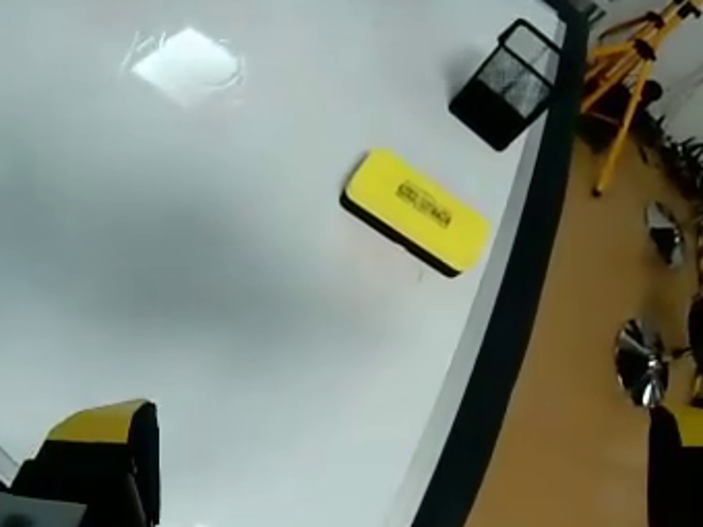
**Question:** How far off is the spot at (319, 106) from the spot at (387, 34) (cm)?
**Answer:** Just about 14.6 cm.

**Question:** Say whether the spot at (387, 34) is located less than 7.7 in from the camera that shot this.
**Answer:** no

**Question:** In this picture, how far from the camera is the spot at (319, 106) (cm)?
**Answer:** Around 35.0 cm.

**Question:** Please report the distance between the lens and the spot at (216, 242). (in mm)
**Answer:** Approximately 280 mm.

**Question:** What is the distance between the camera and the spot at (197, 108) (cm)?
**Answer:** Depth: 31.2 cm.

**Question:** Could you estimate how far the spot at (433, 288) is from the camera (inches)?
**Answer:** The camera is 12.7 in from the spot at (433, 288).

